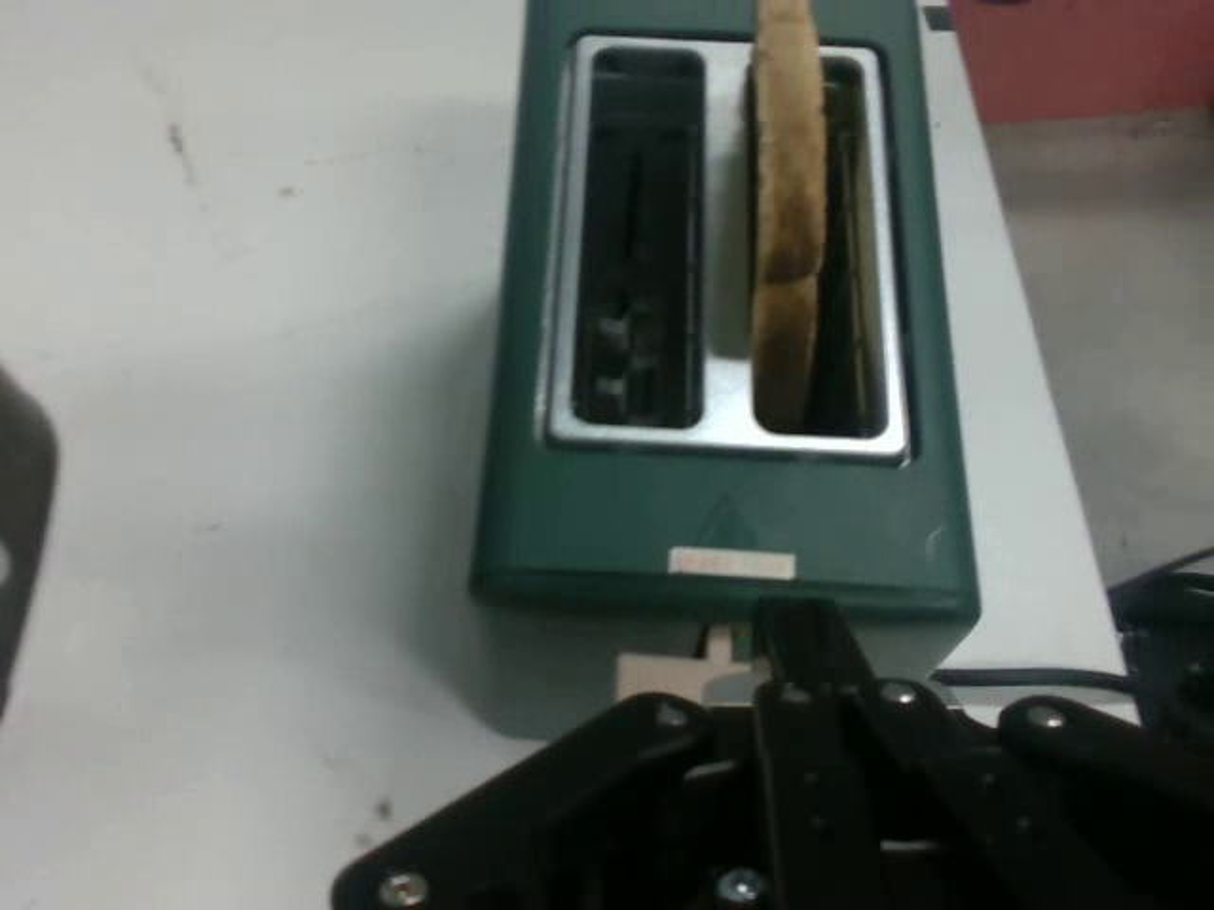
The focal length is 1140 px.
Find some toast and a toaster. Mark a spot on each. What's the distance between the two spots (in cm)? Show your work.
Toast: at (788, 209), depth ≈ 27.6 cm
Toaster: at (731, 512), depth ≈ 28.8 cm
Difference across the image ≈ 7.5 cm
Depth difference = 28.8 − 27.6 = 1.2 cm
Total distance = √(difference across the image² + depth difference²) = √(7.5² + 1.2²) = 7.6 cm
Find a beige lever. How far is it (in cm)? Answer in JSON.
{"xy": [664, 673], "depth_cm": 28.3}
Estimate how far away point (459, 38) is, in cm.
57.9
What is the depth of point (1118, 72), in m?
1.326
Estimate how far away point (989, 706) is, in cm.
43.5
